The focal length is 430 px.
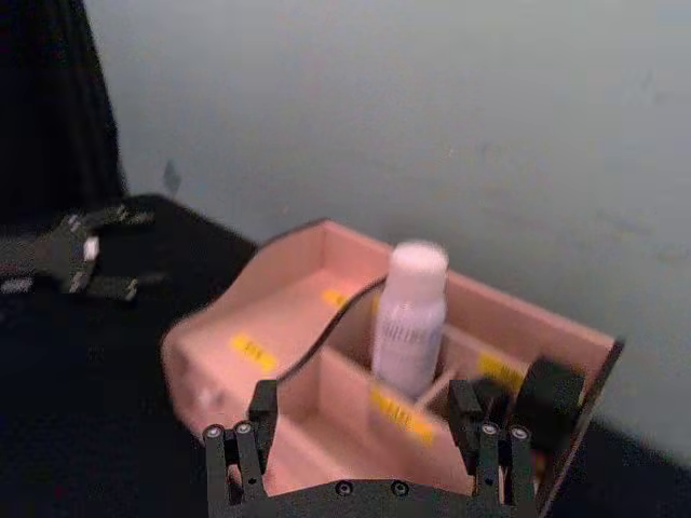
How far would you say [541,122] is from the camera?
0.351 meters

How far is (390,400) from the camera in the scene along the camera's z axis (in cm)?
27.1

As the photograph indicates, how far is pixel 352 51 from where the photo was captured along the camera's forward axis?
44.9 centimetres

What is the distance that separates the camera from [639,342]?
35.8 cm

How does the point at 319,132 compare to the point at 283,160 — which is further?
the point at 283,160

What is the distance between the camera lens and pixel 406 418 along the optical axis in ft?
0.872

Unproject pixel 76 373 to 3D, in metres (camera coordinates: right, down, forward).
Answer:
(-0.265, 0.114, 0.419)

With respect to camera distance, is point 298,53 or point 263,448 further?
point 298,53

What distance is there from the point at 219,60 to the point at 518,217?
46.4cm

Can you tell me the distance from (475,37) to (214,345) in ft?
1.113

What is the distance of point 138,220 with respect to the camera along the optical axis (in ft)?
1.330

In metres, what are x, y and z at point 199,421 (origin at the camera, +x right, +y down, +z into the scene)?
(-0.124, 0.141, 0.367)

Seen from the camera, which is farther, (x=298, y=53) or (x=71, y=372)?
(x=298, y=53)

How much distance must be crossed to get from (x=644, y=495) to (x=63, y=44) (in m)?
1.062

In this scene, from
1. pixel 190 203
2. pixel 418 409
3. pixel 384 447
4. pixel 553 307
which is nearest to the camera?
pixel 418 409

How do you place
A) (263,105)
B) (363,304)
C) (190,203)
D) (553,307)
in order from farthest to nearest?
(190,203) > (263,105) > (553,307) > (363,304)

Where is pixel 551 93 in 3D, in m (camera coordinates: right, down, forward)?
(0.168, -0.134, 0.339)

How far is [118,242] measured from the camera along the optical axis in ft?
2.196

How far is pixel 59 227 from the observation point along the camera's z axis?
1.227 feet

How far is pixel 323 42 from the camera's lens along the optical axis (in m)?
0.470

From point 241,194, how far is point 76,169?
455 millimetres

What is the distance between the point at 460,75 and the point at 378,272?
19.4 centimetres

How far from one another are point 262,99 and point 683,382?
1.791ft
